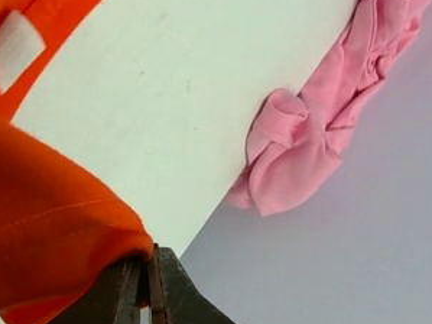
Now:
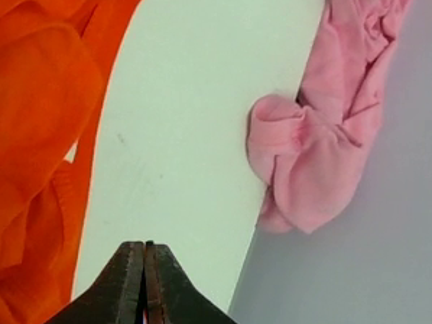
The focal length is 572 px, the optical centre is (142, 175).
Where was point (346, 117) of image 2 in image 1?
[326, 129]
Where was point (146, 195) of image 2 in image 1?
[179, 140]
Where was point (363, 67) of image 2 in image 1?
[352, 92]
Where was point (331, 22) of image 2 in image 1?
[343, 45]
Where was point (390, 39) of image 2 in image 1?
[380, 77]
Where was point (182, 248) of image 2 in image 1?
[178, 195]
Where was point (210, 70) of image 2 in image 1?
[262, 50]
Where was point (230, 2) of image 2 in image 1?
out of view
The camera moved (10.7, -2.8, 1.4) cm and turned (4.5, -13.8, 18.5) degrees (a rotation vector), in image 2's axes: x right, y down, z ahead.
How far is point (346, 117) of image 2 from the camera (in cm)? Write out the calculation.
Same point in image 1: (326, 129)
Lens distortion: small
Corrected for the turn = (326, 129) rotated by (-4.5, 13.8, -18.5) degrees = (469, 85)
Shift in x = 469 - 346 = 123 px
Pixels from centre = 469 - 142 = 327 px
Depth = (focal length · move right - pixels from centre · move ahead) / shift = (572 · 10.7 - 327 · 1.4) / 123 = (6120.4 - 457.8) / 123 = 5662.6 / 123 = 46.0 cm
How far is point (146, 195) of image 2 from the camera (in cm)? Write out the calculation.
Same point in image 1: (179, 140)
Lens distortion: small
Corrected for the turn = (179, 140) rotated by (-4.5, 13.8, -18.5) degrees = (313, 151)
Shift in x = 313 - 146 = 167 px
Pixels from centre = 313 - 142 = 171 px
Depth = (focal length · move right - pixels from centre · move ahead) / shift = (572 · 10.7 - 171 · 1.4) / 167 = (6120.4 - 239.4) / 167 = 5881 / 167 = 35.2 cm
